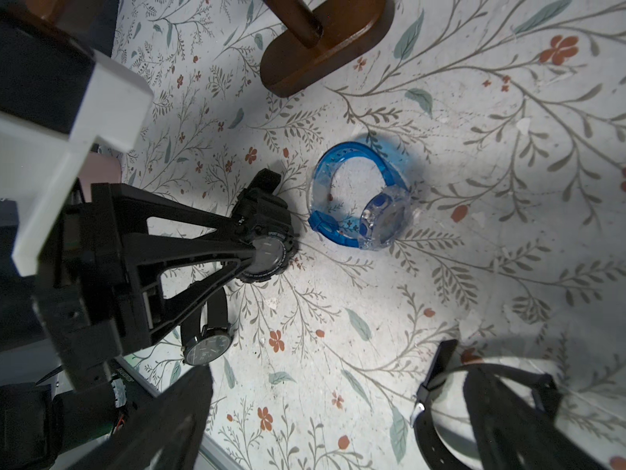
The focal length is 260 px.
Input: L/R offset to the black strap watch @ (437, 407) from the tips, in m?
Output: Estimate: 0.057 m right.
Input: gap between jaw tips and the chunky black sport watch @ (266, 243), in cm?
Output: That's about 12.6 cm.
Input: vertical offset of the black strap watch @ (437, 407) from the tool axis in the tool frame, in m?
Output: Go 0.072 m down.
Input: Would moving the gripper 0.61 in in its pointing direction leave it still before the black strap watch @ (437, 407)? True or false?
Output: True.
